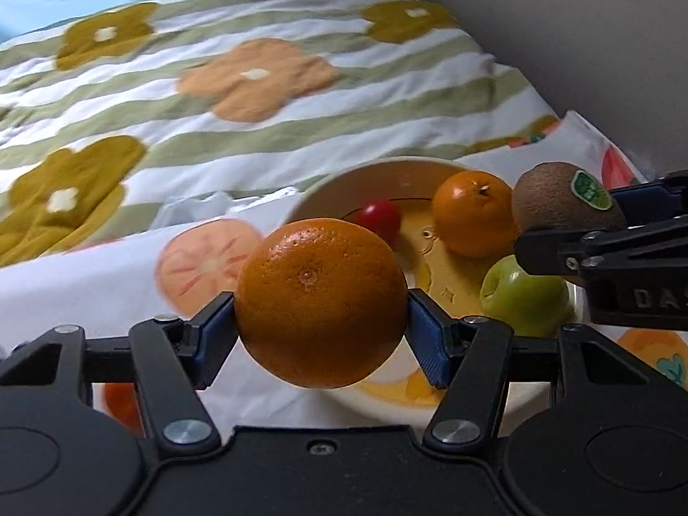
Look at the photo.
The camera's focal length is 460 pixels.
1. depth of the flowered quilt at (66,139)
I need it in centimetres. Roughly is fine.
72 centimetres
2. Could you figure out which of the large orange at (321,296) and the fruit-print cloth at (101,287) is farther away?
the fruit-print cloth
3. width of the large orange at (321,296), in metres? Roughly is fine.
0.05 metres
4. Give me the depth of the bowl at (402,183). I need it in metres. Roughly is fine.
0.34 metres
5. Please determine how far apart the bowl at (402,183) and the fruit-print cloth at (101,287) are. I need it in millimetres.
236 millimetres
